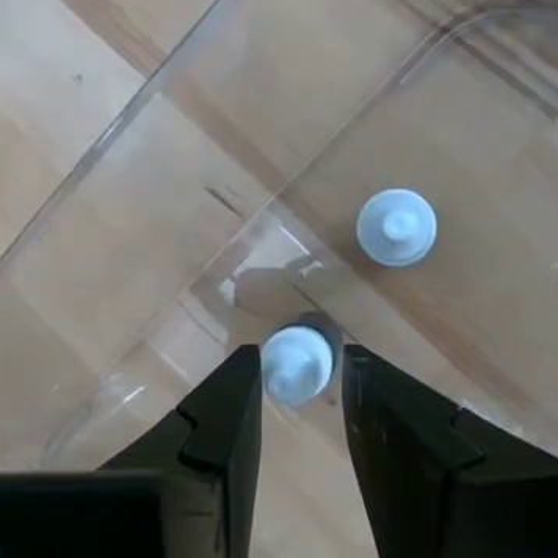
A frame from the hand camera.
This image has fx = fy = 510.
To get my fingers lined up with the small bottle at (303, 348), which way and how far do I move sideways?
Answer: right by 1 millimetre
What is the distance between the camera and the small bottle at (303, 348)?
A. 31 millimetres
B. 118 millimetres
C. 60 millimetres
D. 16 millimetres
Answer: B
